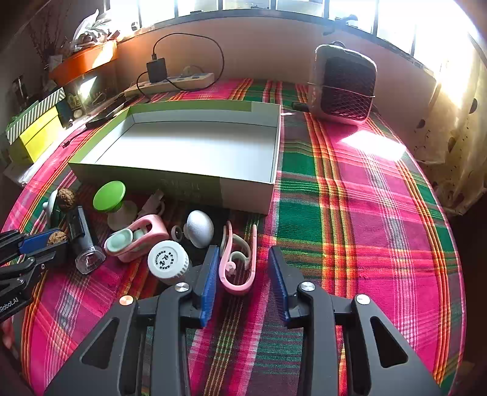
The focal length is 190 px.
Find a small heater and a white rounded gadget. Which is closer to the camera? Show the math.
Small heater: pixel (342, 76), depth ≈ 19.9 cm
White rounded gadget: pixel (198, 228), depth ≈ 11.8 cm
Comparison: 11.8 < 19.9
Answer: white rounded gadget
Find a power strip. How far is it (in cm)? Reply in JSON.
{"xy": [195, 81], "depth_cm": 36.2}
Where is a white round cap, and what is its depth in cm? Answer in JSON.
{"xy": [168, 260], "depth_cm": 10.7}
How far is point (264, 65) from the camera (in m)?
0.41
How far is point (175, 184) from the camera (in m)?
0.14
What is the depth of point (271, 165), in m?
0.19
